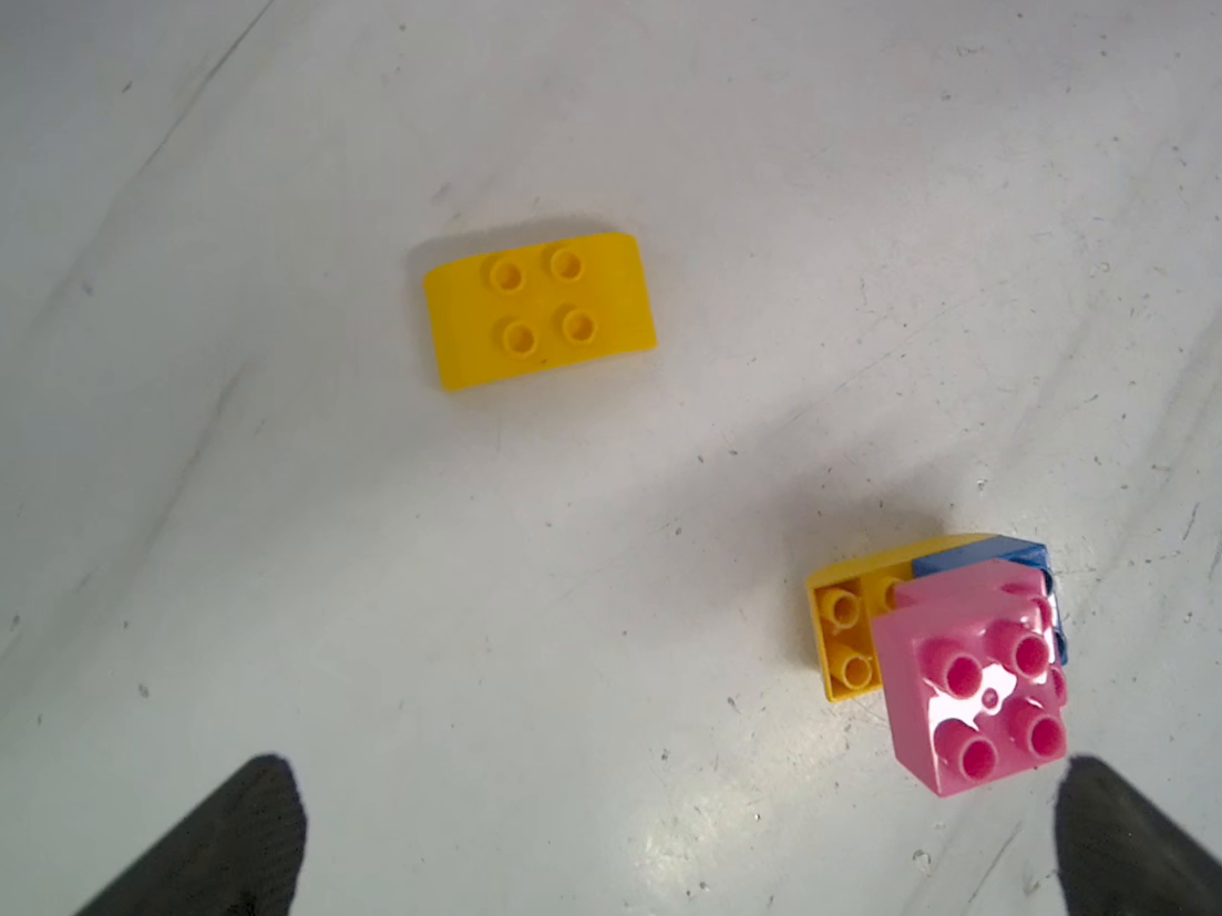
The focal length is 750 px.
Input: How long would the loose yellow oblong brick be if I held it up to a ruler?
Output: Approx. 59mm
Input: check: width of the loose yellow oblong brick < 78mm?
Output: Yes
